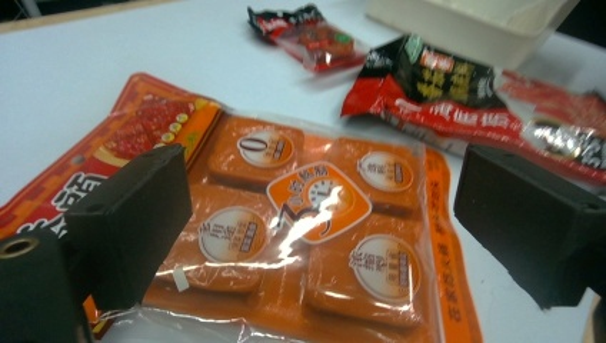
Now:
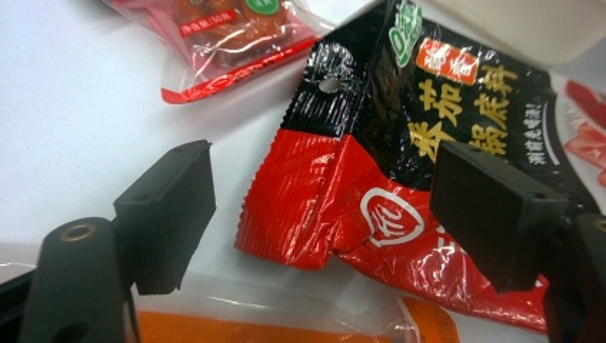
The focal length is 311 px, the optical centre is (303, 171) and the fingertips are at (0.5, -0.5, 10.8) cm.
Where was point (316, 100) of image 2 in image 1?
[372, 69]
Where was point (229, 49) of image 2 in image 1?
[329, 55]
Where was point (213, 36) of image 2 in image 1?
[322, 50]
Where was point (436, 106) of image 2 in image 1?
[431, 78]
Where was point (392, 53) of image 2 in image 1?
[407, 55]
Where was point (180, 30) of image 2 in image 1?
[307, 47]
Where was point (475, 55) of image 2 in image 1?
[451, 60]
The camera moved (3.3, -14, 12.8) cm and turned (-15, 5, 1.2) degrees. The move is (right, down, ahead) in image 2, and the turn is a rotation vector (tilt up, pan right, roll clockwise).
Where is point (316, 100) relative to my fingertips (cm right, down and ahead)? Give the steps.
Same point in image 1: (372, 69)
Lens distortion: small
Corrected for the turn = (372, 69) rotated by (15, -5, -1.2) degrees = (348, -31)
Parallax in y = -31 - 100 = -131 px
Pixels from centre = -31 - 171 = -202 px
Depth = (focal length * move down - pixels from centre * move ahead) / parallax = (311 * (-14) - (-202) * 12.8) / (-131) = (-4354 - (-2585.6)) / (-131) = -1768.4 / (-131) = 13.5 cm
Right of the camera = (x - centre x) * depth / focal length = (316 - 303) * 13.5 / 311 = 0.6 cm
Down from the camera = (y - centre y) * depth / focal length = (100 - 171) * 13.5 / 311 = -3.1 cm
From the fingertips = (right, down, depth) - fingertips = (0.6, -3.1, 13.5) - (0.5, -0.5, 10.8) = (0.1, -2.6, 2.7) cm
Between the fingers? no
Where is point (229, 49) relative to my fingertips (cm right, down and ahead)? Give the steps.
Same point in image 1: (329, 55)
Lens distortion: small
Corrected for the turn = (329, 55) rotated by (15, -5, -1.2) degrees = (300, -50)
Parallax in y = -50 - 49 = -99 px
Pixels from centre = -50 - 171 = -221 px
Depth = (focal length * move down - pixels from centre * move ahead) / parallax = (311 * (-14) - (-221) * 12.8) / (-99) = (-4354 - (-2828.8)) / (-99) = -1525.2 / (-99) = 15.4 cm
Right of the camera = (x - centre x) * depth / focal length = (229 - 303) * 15.4 / 311 = -3.7 cm
Down from the camera = (y - centre y) * depth / focal length = (49 - 171) * 15.4 / 311 = -6.0 cm
From the fingertips = (right, down, depth) - fingertips = (-3.7, -6.0, 15.4) - (0.5, -0.5, 10.8) = (-4.2, -5.5, 4.6) cm
Between the fingers? no
